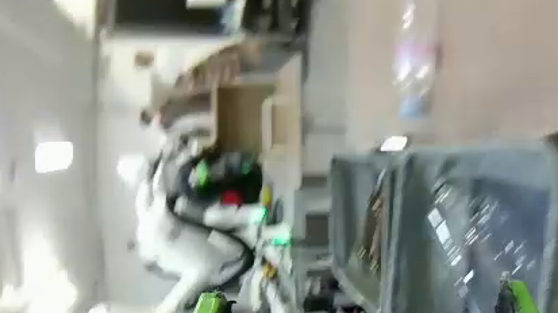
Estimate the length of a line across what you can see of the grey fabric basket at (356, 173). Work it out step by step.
True size ≈ 23.1 cm
Edge pixels: (350, 295), (364, 156)
Apparent size = √((364 − 350)² + (295 − 156)²) = 140 px
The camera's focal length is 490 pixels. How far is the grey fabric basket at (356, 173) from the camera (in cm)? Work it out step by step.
Distance from the camera = focal length × true size / apparent size = 490 × 23.1 / 140 = 80.8 cm
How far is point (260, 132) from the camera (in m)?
2.53
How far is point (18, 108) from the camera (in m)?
2.96
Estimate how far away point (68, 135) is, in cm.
410.1
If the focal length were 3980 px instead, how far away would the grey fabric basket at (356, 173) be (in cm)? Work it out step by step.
Distance from the camera = focal length × true size / apparent size = 3980 × 23.1 / 140 = 656.7 cm
